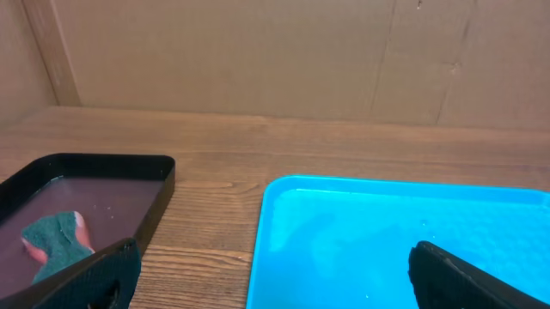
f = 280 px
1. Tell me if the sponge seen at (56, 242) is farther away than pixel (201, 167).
no
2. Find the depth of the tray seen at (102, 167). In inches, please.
The estimated depth of the tray seen at (102, 167) from the camera is 15 in.
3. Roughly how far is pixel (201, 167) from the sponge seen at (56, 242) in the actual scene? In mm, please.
The distance from pixel (201, 167) to the sponge seen at (56, 242) is 208 mm.
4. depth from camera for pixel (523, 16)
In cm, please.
In this image, the depth of pixel (523, 16) is roughly 50 cm.
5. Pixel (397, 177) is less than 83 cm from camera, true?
yes
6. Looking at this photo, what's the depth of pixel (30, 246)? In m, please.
The distance from the camera to pixel (30, 246) is 0.27 m.
